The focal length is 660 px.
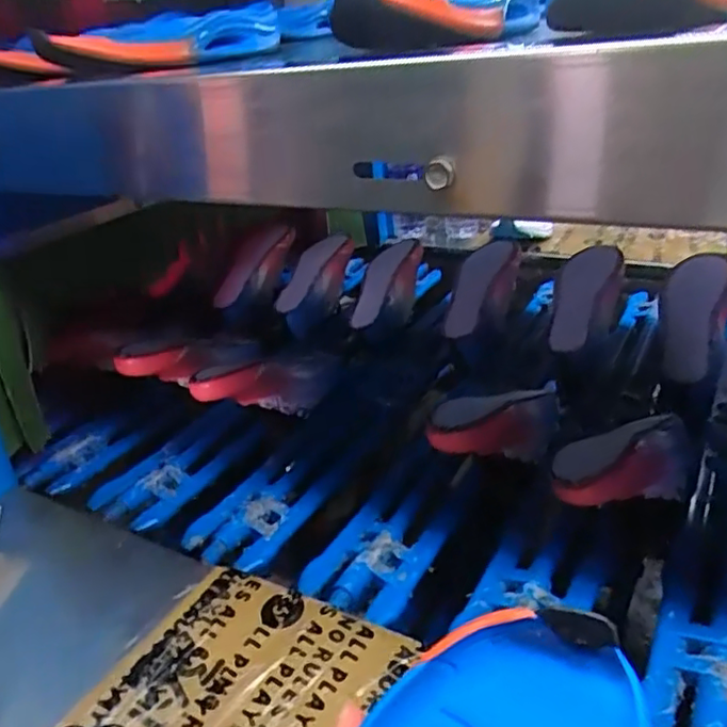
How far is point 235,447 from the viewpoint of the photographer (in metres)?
0.801

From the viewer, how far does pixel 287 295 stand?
103.0 centimetres

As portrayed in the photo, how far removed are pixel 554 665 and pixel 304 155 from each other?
0.295 m

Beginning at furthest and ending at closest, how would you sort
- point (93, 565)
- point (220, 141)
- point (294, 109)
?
point (93, 565)
point (220, 141)
point (294, 109)

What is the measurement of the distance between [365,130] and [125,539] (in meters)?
0.453

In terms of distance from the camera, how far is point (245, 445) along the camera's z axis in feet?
2.635

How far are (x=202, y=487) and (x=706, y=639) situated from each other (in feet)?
1.636

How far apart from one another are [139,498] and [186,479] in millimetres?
54

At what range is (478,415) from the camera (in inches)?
23.68

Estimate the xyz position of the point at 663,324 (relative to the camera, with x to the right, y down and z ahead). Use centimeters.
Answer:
(36.0, -4.7, 79.2)

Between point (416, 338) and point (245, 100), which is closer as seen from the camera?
point (245, 100)

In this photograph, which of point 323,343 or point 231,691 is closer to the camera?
point 231,691

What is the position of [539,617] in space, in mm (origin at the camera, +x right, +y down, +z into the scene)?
(60, 87, 226)

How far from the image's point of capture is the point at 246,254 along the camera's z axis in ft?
3.448

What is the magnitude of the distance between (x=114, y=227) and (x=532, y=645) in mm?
737

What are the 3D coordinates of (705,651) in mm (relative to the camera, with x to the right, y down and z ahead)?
(250, 211, 482)

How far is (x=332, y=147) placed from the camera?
1.225ft

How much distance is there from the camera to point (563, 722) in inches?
8.54

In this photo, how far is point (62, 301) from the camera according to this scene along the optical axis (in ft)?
2.959

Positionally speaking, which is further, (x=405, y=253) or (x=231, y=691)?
(x=405, y=253)

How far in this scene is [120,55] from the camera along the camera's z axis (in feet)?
1.729

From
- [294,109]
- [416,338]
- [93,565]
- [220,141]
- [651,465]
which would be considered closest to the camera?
[294,109]

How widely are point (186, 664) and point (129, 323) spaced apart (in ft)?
2.016
